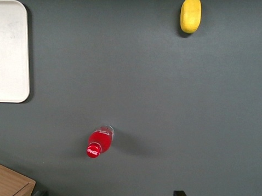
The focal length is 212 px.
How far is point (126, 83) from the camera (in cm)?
58.7
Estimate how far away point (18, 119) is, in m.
0.606
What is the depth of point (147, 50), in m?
0.573
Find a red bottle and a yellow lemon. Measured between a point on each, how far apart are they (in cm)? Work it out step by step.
Red bottle: at (99, 143), depth ≈ 46.8 cm
Yellow lemon: at (190, 13), depth ≈ 50.8 cm
Gap in the image plane ≈ 37.9 cm
Depth gap = 50.8 - 46.8 = 4.0 cm
Distance = √(gap in the image plane² + depth gap²) = √(37.9² + 4.0²) = 38.1 cm
